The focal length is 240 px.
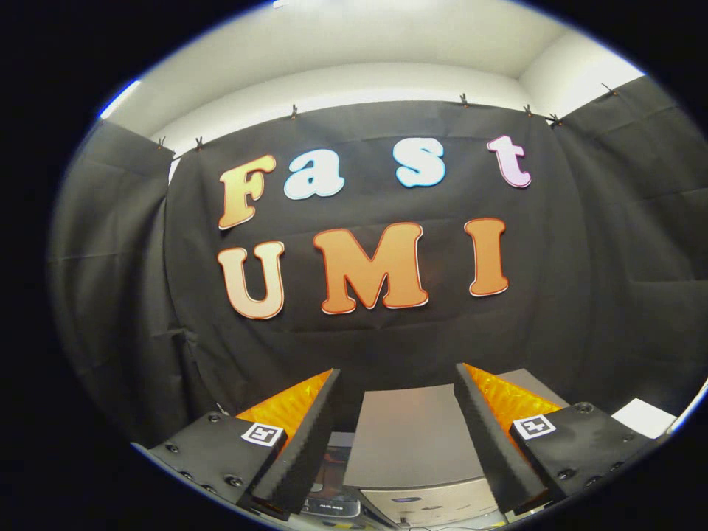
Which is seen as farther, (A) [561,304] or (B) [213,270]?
(B) [213,270]

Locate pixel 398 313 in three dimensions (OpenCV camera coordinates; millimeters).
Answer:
(149, 189, 799)

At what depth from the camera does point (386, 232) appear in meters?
0.800

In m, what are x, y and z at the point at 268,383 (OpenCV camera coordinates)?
(-0.414, 0.590, 0.921)

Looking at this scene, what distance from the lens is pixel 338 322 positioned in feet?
2.742

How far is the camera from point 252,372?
93.6cm

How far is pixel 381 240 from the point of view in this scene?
804 mm

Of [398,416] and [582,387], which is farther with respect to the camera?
[582,387]

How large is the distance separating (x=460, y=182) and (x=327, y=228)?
51.5 cm

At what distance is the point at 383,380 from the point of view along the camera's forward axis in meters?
0.812

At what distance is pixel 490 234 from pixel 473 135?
0.496 meters

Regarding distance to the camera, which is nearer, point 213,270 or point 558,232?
point 558,232

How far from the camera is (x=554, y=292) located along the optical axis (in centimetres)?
67.5

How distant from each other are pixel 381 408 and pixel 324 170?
0.900 meters

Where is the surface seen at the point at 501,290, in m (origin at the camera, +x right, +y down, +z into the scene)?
(0.514, 0.100, 0.729)

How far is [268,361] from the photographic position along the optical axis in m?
0.912

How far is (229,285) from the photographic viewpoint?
92.7 cm

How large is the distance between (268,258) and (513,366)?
3.478 feet

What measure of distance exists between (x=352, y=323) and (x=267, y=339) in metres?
0.381

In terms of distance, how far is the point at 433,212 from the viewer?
0.779 m

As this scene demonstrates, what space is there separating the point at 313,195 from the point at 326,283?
380mm
